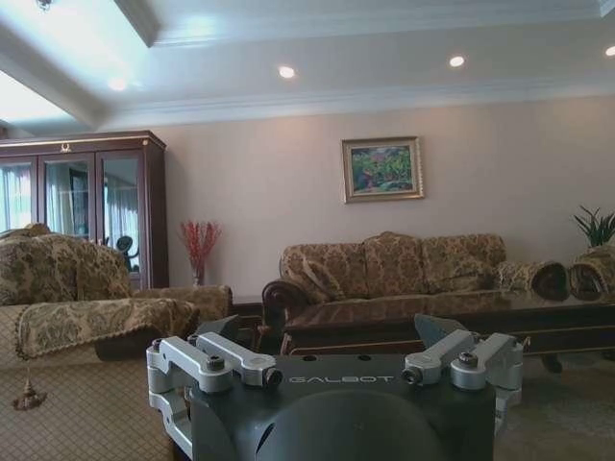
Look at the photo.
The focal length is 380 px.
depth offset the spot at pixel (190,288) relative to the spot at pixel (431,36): -65 cm.
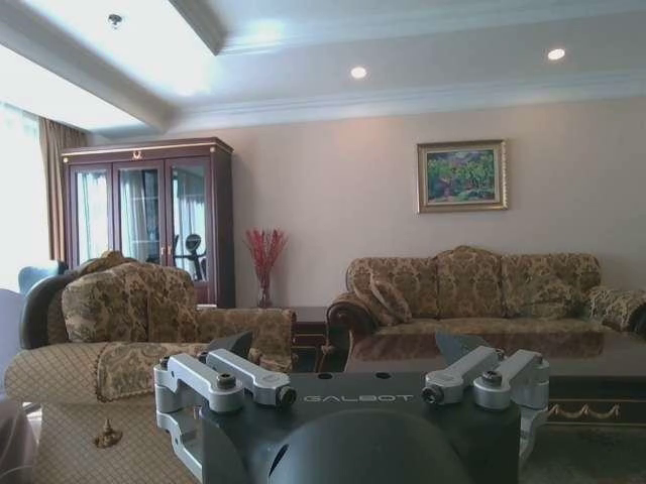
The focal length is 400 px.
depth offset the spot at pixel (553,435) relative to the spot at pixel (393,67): -117 cm.
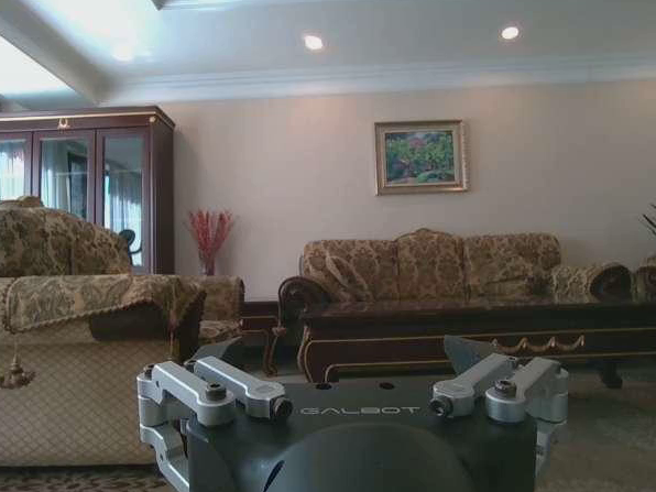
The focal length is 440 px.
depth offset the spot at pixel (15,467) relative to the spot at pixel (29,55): -149 cm.
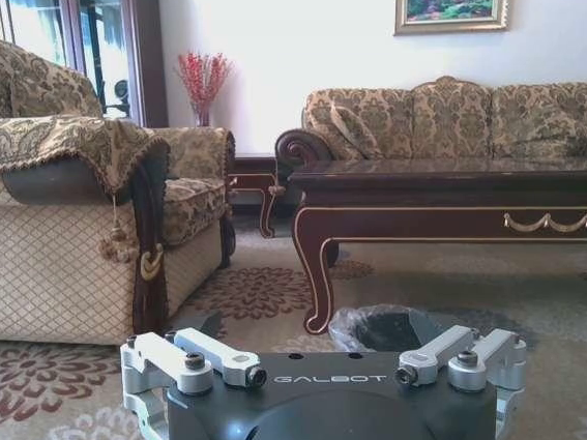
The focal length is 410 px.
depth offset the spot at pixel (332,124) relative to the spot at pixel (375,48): -58 cm.
